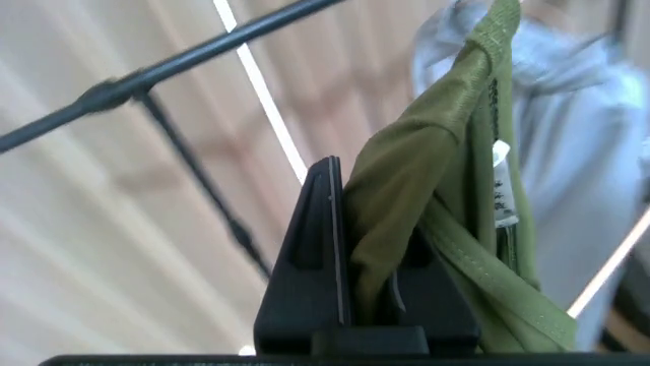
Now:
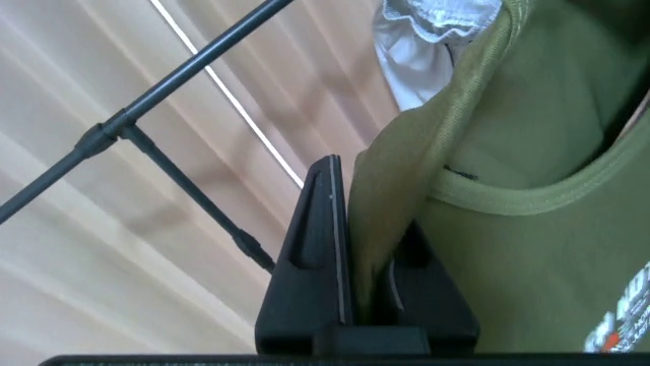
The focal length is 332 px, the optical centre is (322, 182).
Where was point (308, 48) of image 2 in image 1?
[345, 40]
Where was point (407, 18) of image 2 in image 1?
[459, 39]
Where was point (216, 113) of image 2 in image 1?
[234, 86]
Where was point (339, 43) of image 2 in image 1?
[378, 42]
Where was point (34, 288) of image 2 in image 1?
[3, 224]
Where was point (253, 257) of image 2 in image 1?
[246, 248]
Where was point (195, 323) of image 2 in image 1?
[165, 287]
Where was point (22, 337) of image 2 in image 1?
out of view
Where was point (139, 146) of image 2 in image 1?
[152, 117]
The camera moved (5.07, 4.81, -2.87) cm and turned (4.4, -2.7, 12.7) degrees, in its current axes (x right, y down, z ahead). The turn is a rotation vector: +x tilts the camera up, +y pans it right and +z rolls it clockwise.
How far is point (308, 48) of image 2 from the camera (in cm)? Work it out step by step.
Same point in image 1: (345, 40)
Lens distortion: small
Corrected for the turn = (345, 40) rotated by (-4.4, 2.7, -12.7) degrees = (332, 66)
Shift in x = 332 - 308 = 24 px
Pixels from centre = 332 - 322 = 10 px
Depth = (focal length × move right - pixels from centre × move ahead) / shift = (332 × 5.07 - 10 × (-2.87)) / 24 = (1683.24 - (-28.7)) / 24 = 1711.94 / 24 = 71.3 cm
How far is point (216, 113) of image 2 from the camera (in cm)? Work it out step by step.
Same point in image 1: (234, 86)
Lens distortion: small
Corrected for the turn = (234, 86) rotated by (-4.4, 2.7, -12.7) degrees = (236, 133)
Shift in x = 236 - 216 = 20 px
Pixels from centre = 236 - 322 = -86 px
Depth = (focal length × move right - pixels from centre × move ahead) / shift = (332 × 5.07 - (-86) × (-2.87)) / 20 = (1683.24 - 246.82) / 20 = 1436.42 / 20 = 71.8 cm
